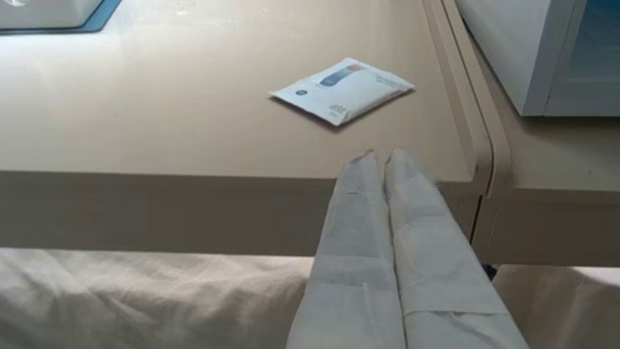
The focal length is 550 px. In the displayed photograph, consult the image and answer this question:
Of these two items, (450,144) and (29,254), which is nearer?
(450,144)

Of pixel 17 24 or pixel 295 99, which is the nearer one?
pixel 295 99

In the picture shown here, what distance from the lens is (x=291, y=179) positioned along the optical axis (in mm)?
470

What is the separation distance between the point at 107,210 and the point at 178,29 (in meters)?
0.32

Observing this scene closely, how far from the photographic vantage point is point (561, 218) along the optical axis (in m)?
0.48

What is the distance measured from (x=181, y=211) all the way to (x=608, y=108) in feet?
1.35

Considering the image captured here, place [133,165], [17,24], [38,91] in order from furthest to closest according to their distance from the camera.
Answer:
[17,24] → [38,91] → [133,165]

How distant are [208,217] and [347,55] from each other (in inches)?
10.95

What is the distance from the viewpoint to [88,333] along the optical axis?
79.5 centimetres

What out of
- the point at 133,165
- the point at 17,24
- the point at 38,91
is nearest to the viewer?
the point at 133,165

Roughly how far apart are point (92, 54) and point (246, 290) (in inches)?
14.28

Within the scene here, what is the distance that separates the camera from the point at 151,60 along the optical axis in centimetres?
65.5

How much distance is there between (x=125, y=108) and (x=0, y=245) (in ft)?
0.59

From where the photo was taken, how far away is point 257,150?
19.72 inches

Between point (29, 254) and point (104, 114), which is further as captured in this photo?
point (29, 254)

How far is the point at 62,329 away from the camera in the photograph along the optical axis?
0.80 metres

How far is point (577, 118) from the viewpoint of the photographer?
21.17 inches

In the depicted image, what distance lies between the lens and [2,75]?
63.1 cm

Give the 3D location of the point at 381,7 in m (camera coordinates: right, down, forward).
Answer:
(0.102, -0.238, 0.792)

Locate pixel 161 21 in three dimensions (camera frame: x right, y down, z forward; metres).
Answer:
(-0.201, -0.207, 0.759)

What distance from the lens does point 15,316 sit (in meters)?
0.81

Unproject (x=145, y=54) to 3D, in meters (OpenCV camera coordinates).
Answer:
(-0.198, -0.144, 0.673)

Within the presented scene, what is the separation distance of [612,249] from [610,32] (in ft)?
0.79
